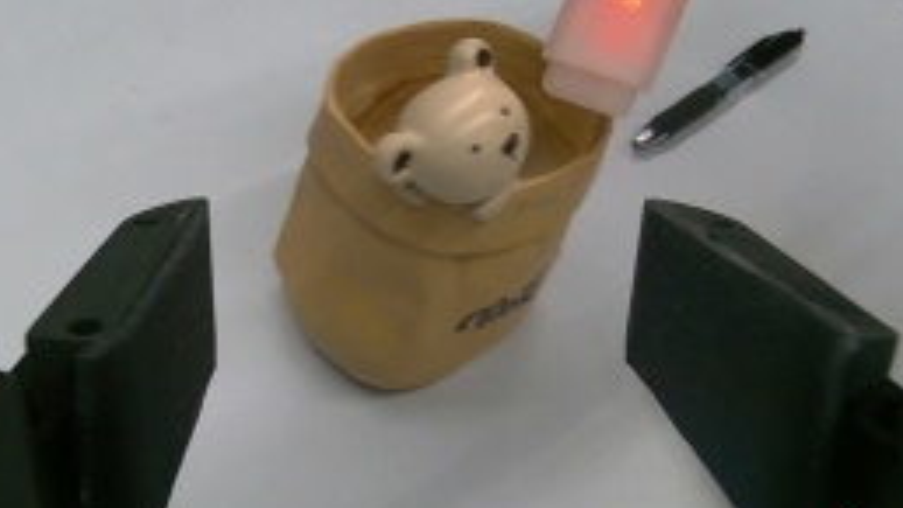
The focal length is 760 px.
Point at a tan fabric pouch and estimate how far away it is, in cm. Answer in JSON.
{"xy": [421, 285], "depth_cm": 18.6}
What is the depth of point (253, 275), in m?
0.245
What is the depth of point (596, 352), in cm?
24.2
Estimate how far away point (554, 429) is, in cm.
22.2
